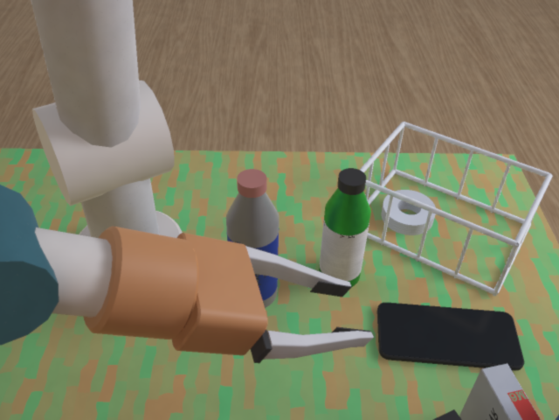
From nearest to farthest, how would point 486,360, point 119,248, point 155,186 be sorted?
1. point 119,248
2. point 486,360
3. point 155,186

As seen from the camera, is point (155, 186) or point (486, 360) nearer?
point (486, 360)

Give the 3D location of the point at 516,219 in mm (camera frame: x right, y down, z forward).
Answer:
(327, 13, 794)

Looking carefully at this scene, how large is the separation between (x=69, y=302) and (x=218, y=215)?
436mm

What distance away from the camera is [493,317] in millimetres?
669

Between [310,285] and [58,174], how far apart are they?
279 mm

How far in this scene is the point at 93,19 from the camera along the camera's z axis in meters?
0.444

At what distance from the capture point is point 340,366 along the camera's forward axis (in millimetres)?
627

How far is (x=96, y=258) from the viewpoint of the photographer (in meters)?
0.375

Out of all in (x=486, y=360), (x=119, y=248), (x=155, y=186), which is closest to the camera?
(x=119, y=248)

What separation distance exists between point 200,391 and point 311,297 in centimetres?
17.5

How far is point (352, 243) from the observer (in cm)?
65.1

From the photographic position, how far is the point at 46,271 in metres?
0.339

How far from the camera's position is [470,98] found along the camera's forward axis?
2176 mm

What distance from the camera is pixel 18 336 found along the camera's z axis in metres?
0.360

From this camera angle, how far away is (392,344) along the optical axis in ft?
2.095

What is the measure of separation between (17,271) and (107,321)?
70 millimetres

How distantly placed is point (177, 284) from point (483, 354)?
393 mm

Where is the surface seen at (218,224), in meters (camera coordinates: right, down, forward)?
(-0.082, 0.020, 0.784)

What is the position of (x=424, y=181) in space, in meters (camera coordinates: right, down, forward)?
(0.213, -0.042, 0.848)

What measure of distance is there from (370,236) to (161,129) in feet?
1.060
